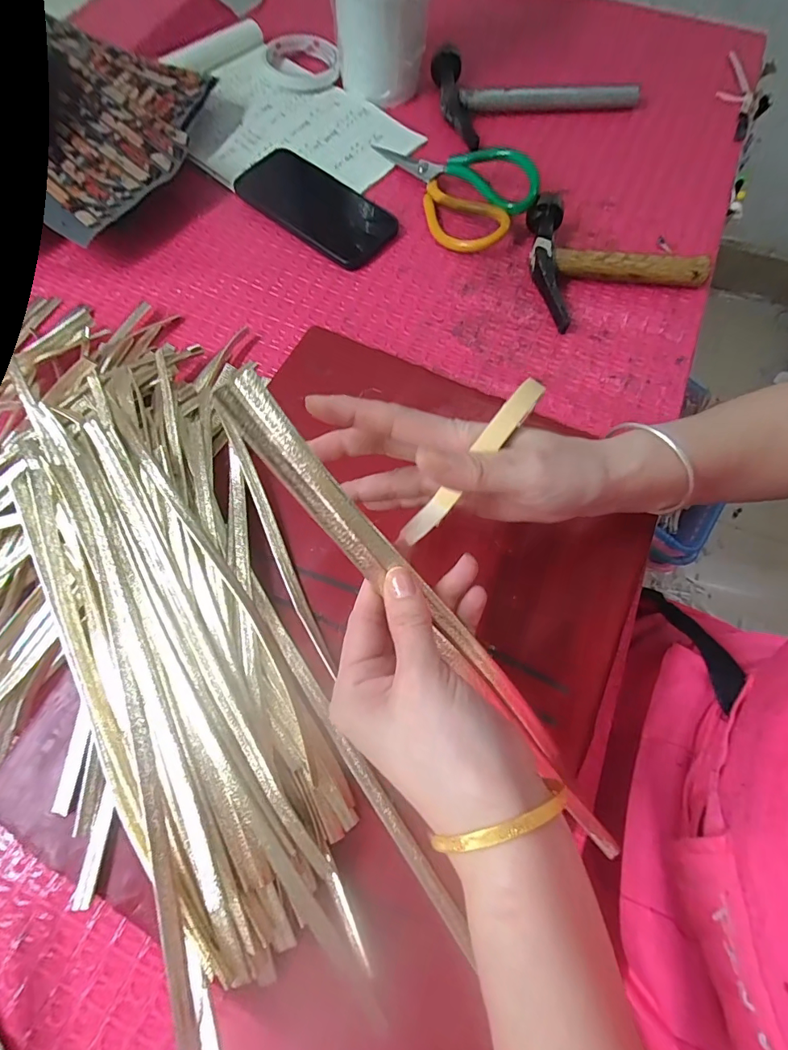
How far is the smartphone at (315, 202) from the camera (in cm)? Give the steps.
Edge pixels: (253, 164), (384, 250)
True size across the line of sight: about 15.4 cm
Size in the image = sqrt((384 - 253)^2 + (250 - 164)^2) = 157 px
Focal length: about 460 px
Distance = focal length * true size / size in the image = 460 * 15.4 / 157 = 45.1 cm
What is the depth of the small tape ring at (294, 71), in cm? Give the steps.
Edge pixels: (265, 62), (339, 62)
True size across the line of sight: about 8.4 cm
Size in the image = 339 - 265 = 74 px
Distance = focal length * true size / size in the image = 460 * 8.4 / 74 = 52.2 cm
